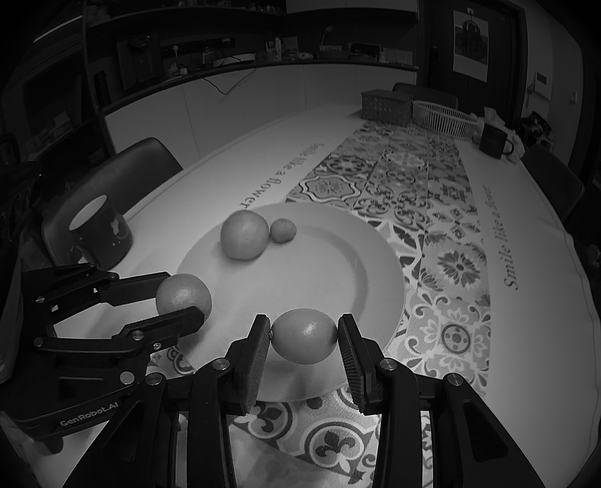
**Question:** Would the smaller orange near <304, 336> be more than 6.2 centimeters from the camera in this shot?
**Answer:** Yes.

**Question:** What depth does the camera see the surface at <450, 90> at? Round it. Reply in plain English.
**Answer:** The surface at <450, 90> has a depth from the camera of 130 centimeters.

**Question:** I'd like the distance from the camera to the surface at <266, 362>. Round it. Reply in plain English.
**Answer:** The camera sees the surface at <266, 362> at a depth of 16 centimeters.

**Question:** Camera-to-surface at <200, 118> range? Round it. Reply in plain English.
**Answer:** In this image, the depth of the surface at <200, 118> is roughly 87 centimeters.

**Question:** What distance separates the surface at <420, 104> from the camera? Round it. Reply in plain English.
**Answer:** Relative to the camera, the surface at <420, 104> sits at a depth of 64 centimeters.

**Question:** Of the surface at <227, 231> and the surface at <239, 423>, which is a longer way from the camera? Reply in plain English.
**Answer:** When the surface at <227, 231> and the surface at <239, 423> are compared by camera distance, the farther is the surface at <227, 231>.

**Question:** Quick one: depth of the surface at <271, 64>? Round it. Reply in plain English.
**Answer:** The surface at <271, 64> appears at a camera distance of 109 centimeters.

